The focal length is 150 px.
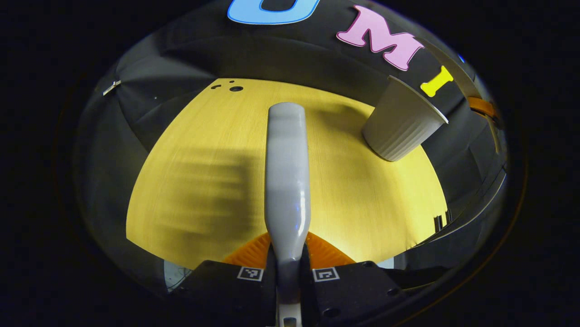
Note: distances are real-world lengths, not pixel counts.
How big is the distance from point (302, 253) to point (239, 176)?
0.20 m

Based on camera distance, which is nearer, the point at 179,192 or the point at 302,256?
the point at 302,256

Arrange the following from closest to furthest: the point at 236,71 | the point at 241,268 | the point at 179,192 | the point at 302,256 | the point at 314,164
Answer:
the point at 241,268 → the point at 302,256 → the point at 179,192 → the point at 314,164 → the point at 236,71

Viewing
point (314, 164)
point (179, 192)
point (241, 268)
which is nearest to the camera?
point (241, 268)

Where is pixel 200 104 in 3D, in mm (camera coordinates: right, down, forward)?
(-289, -225, 366)

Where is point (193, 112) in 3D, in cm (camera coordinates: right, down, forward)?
(-29.0, -18.3, 33.9)

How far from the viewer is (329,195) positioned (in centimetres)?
27.5

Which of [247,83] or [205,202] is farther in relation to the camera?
[247,83]

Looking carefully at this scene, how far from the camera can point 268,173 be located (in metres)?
0.11

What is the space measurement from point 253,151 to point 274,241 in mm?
234

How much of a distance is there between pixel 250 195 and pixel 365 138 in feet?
1.28

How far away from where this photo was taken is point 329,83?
53.3 cm

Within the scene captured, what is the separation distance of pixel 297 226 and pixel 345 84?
0.68m

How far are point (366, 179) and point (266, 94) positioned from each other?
443 mm

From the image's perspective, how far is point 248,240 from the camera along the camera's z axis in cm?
19.6

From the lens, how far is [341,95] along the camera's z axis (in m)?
0.59

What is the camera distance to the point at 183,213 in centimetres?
19.1

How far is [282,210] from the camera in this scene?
10.1cm

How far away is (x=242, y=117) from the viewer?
358 millimetres

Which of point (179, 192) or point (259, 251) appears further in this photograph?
point (179, 192)

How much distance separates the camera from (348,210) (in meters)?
0.26

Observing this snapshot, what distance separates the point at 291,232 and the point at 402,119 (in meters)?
0.37

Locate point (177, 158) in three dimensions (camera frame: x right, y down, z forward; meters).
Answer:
(-0.242, -0.019, 0.246)
